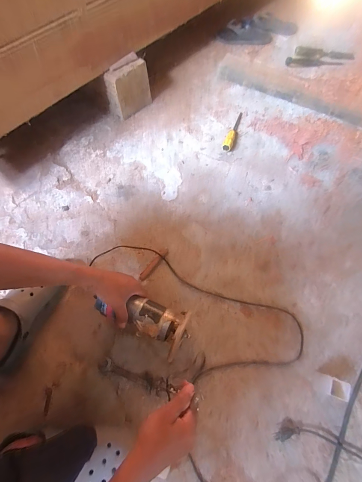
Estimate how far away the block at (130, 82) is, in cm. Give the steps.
Edges: (122, 58), (133, 114)
True size across the view ≈ 20.6 cm
Size in the image = √((133 - 122)² + (114 - 58)²) = 57 px
Focal length ≈ 240 px
Distance from the camera = focal length · true size / size in the image = 240 · 20.6 / 57 = 86.7 cm
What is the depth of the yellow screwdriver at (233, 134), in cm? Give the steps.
Edges: (242, 113), (223, 150)
True size across the view ≈ 14.5 cm
Size in the image = √((242 - 223)² + (150 - 113)²) = 42 px
Distance from the camera = focal length · true size / size in the image = 240 · 14.5 / 42 = 82.9 cm
